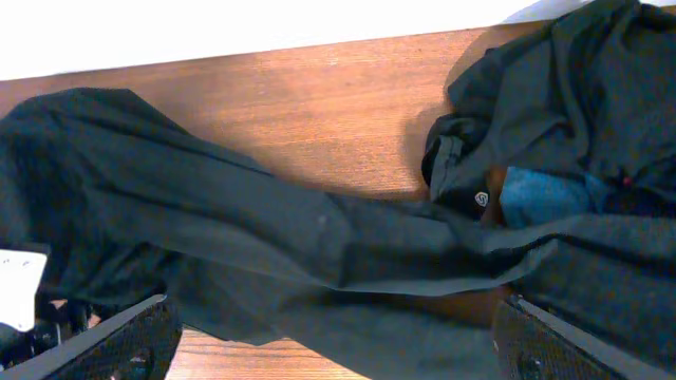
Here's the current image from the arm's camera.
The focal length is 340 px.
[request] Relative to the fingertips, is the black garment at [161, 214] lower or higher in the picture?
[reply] higher
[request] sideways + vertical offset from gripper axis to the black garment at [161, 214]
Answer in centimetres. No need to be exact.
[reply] left by 21, down by 13
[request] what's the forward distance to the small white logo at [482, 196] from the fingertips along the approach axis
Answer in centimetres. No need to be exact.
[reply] 31
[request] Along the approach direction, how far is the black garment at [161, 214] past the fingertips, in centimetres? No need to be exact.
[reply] 29
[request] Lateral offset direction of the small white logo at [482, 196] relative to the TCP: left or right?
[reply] right
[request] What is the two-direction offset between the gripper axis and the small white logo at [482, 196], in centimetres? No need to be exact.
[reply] right by 18, down by 11
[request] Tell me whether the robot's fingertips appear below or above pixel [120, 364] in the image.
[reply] above
